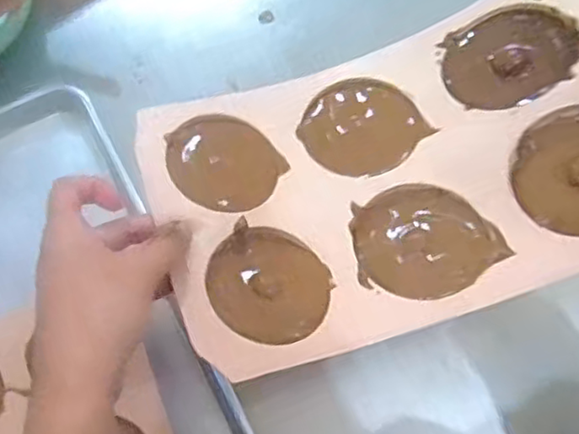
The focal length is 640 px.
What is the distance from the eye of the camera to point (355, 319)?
373mm

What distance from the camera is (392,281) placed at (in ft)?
1.253

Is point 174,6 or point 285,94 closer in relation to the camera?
point 285,94

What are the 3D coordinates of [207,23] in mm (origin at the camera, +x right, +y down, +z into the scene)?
(-78, -182, 595)

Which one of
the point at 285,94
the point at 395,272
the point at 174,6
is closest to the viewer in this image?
the point at 395,272

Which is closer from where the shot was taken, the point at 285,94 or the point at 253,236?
the point at 253,236

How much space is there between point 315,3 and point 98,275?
0.404m

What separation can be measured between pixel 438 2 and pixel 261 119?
0.278 meters

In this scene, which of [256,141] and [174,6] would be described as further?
[174,6]

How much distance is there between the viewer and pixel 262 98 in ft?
1.374

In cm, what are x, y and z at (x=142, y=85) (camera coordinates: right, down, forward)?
(-13.2, -11.8, 55.7)

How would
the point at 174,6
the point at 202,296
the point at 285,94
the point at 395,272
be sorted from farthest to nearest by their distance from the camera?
the point at 174,6, the point at 285,94, the point at 395,272, the point at 202,296

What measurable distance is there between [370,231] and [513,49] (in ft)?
0.454

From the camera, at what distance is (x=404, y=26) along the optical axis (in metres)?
0.604

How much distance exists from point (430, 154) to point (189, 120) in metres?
0.144

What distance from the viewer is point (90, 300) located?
0.953 feet

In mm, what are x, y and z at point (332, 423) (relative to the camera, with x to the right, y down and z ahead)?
(28, 152, 492)

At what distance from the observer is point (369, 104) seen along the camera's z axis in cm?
42.2

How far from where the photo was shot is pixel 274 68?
1.924ft

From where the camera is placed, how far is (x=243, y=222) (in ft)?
1.224

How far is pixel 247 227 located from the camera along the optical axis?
372mm

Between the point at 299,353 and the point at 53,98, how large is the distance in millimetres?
350

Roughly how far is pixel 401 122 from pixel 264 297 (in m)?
0.139
